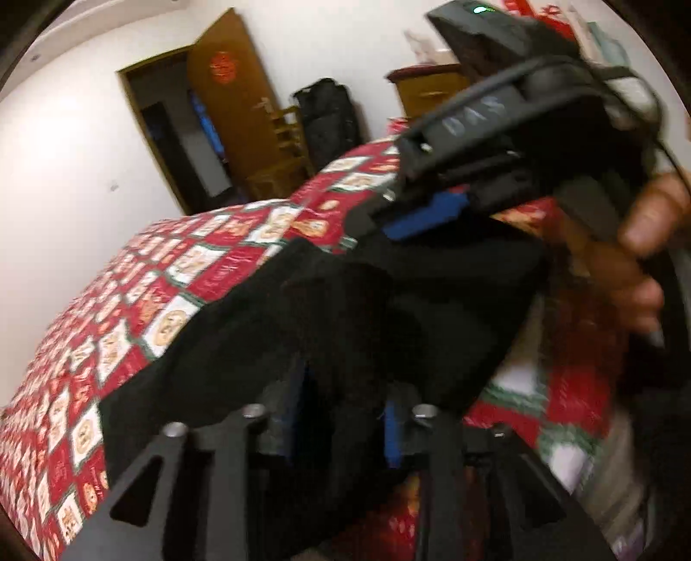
please estimate depth for the black bag at pixel 328,117
Report lengths in centimeters. A rough figure will do. Just the number.

151

From the camera, how far is the wooden chair at pixel 287,148, in centimeters? A rough figure will do. Just the number.

191

i need the depth for the brown wooden door at pixel 233,99
Report lengths in centimeters. A rough figure will do. Just the number.

177

Which is closest to the camera between the surface at 462,133 and the pants at pixel 328,319?

surface at 462,133

For this image, determine the depth of the surface at 172,148. Report lengths in centimeters. A rough figure will do. Just the number.

289

So how far is the wooden chair at pixel 287,148 from the brown wooden door at pixel 233,99, in centimeters? A rough figure will do. Just the number.

78

Of the two, the surface at 159,301 and the surface at 330,96, which is closest to the camera?

surface at 159,301

